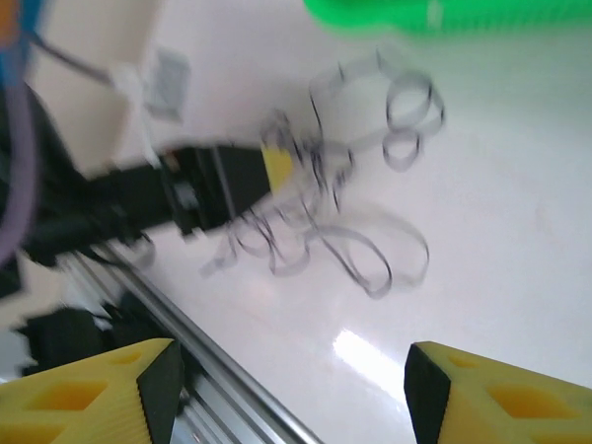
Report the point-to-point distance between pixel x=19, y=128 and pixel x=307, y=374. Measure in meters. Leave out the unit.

0.283

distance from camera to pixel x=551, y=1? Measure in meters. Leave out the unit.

0.179

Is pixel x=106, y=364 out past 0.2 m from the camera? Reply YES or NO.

NO

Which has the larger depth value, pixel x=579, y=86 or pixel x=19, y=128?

pixel x=579, y=86

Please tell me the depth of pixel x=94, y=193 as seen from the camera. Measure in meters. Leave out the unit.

0.254

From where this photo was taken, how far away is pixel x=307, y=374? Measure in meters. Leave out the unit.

0.346

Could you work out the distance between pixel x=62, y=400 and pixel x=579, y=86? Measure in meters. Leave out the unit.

0.306

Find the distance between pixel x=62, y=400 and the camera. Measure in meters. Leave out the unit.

0.071

